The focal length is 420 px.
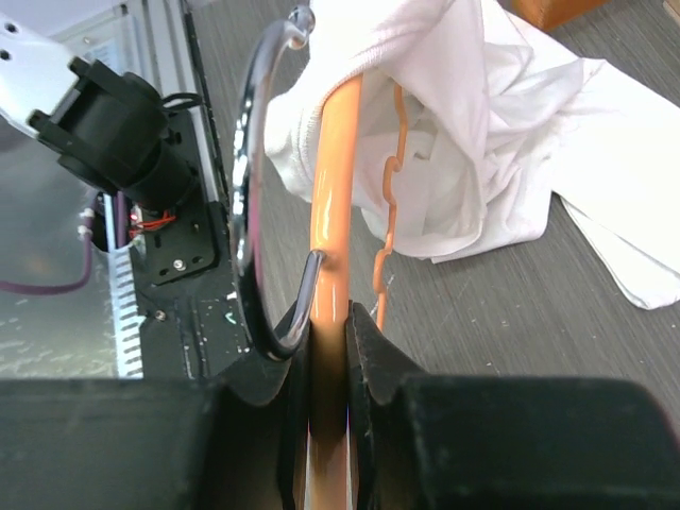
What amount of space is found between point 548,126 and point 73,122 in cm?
37.2

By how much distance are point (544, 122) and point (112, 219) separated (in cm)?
43.3

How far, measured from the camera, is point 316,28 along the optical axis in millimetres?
126

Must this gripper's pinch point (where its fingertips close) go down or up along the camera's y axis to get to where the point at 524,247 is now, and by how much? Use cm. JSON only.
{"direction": "up", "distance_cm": 2.8}

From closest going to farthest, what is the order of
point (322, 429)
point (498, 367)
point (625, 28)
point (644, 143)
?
point (322, 429), point (498, 367), point (644, 143), point (625, 28)

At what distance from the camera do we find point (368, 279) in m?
0.359

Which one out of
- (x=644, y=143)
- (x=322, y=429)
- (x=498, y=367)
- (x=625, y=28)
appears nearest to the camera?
(x=322, y=429)

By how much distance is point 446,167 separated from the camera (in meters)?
0.231

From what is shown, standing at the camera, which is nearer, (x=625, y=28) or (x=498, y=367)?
(x=498, y=367)

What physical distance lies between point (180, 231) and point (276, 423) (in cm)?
38.0

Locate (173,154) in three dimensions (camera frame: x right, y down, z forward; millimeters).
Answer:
(-148, -97, 384)

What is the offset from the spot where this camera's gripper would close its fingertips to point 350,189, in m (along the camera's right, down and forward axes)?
(0.007, -0.038, -0.027)

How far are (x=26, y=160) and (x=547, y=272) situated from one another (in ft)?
1.911

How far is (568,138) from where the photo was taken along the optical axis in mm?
355

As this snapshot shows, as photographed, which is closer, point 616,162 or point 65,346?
point 616,162

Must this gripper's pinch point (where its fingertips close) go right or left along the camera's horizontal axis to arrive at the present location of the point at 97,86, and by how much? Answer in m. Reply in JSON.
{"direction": "left", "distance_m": 0.162}

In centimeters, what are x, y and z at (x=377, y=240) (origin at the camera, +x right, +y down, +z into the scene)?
(3.8, -1.7, 36.7)

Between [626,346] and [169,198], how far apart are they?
1.309ft

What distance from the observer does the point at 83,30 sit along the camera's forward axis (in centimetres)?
55.1

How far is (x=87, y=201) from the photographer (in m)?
0.456

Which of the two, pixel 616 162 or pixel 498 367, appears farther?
pixel 616 162

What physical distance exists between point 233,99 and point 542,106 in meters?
0.311

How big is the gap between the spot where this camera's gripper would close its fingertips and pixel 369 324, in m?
0.035

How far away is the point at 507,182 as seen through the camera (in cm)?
33.7

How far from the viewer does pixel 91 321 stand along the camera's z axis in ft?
1.327

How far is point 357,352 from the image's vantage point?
95 mm

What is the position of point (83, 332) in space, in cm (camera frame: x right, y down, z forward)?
(-24.4, 7.0, 40.2)
